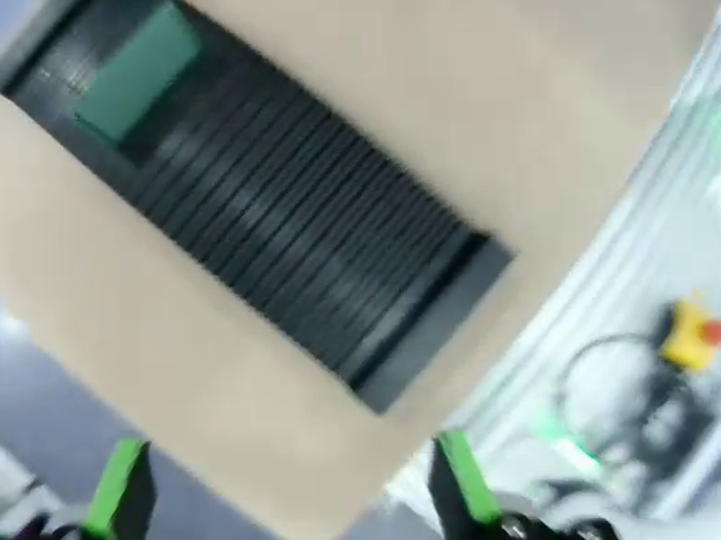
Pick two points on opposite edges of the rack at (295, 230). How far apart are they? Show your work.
Real size ≈ 17.1 cm
Opposite edges: (183, 248), (311, 95)
Apparent size = √((311 - 183)² + (248 - 95)²) = 199 px
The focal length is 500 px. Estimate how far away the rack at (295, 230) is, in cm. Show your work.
Depth = focal length · real size / apparent size = 500 · 17.1 / 199 = 43.0 cm
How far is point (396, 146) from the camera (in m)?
0.423
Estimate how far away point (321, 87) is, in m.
0.420
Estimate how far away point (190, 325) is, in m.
0.429
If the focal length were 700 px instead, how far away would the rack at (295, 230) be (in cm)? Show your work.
Depth = focal length · real size / apparent size = 700 · 17.1 / 199 = 60.2 cm
